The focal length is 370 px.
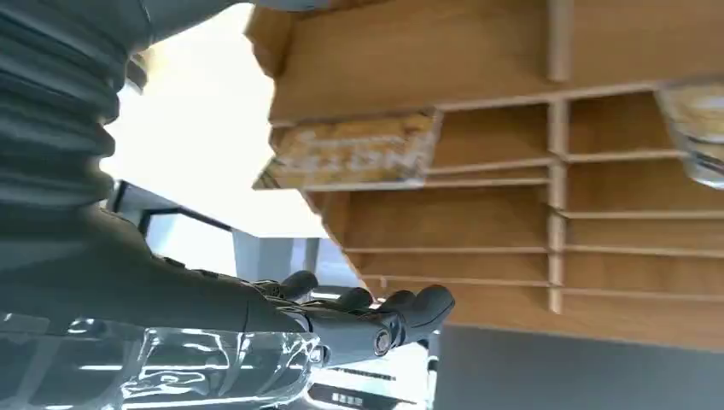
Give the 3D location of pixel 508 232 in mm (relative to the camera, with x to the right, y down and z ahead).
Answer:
(67, 11, 168)

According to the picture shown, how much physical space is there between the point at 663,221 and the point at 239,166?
0.356 meters

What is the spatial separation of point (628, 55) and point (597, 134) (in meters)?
0.028

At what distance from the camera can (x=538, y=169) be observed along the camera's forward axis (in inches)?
5.24

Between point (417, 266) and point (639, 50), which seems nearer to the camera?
point (639, 50)

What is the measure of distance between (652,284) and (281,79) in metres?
0.181

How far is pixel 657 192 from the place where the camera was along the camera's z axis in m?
0.130

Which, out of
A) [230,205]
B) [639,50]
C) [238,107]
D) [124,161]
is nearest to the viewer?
[639,50]

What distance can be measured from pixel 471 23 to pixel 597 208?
0.266ft

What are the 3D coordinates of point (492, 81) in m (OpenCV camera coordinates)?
(0.040, -0.039, 0.113)

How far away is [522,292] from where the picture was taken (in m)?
0.204

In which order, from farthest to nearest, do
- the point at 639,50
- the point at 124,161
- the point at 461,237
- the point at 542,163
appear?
the point at 124,161, the point at 461,237, the point at 542,163, the point at 639,50

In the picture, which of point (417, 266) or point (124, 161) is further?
point (124, 161)

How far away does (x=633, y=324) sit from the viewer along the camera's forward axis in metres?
0.180

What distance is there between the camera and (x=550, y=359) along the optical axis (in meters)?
0.270

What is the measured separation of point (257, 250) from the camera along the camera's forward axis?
147.5 centimetres

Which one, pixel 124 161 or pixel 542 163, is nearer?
pixel 542 163

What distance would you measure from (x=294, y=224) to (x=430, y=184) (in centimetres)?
46.3

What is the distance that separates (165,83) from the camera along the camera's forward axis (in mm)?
258

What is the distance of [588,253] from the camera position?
17.3 centimetres

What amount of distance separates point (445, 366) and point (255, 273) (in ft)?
4.181

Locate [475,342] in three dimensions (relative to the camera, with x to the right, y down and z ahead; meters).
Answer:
(0.091, 0.107, 0.293)

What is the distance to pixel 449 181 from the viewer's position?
5.74 inches
